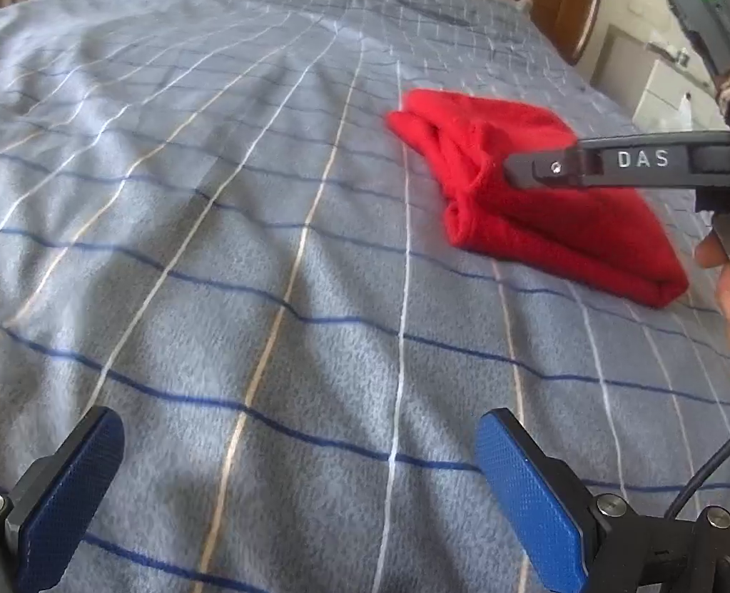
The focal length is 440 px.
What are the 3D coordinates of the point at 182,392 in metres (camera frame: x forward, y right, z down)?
(0.131, -0.058, 0.031)

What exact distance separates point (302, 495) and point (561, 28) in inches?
79.29

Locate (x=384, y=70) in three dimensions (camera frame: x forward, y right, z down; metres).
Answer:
(0.500, 0.032, -0.281)

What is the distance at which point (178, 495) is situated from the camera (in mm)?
109

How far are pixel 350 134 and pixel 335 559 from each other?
28.1 centimetres

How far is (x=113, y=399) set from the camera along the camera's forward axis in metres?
0.121

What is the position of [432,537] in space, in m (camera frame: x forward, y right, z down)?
(0.120, 0.023, 0.073)

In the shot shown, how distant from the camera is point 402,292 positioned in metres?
0.191

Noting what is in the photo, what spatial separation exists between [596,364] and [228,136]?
0.254 metres

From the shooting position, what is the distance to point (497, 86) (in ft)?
1.967

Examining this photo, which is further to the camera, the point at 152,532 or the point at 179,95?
the point at 179,95

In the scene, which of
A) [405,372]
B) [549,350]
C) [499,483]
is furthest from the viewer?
[549,350]

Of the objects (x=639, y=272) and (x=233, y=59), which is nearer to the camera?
(x=639, y=272)

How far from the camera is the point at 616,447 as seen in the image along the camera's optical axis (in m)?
0.160

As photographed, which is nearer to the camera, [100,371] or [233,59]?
[100,371]

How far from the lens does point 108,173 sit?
0.204m

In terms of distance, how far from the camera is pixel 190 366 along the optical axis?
13.8 cm

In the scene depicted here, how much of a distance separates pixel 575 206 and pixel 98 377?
0.820ft

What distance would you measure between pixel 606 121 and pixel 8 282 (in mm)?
933

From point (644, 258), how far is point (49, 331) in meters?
0.319

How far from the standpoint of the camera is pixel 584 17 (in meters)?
1.448

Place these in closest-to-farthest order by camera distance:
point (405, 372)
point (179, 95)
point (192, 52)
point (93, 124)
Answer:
point (405, 372)
point (93, 124)
point (179, 95)
point (192, 52)

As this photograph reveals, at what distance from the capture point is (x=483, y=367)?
173 millimetres
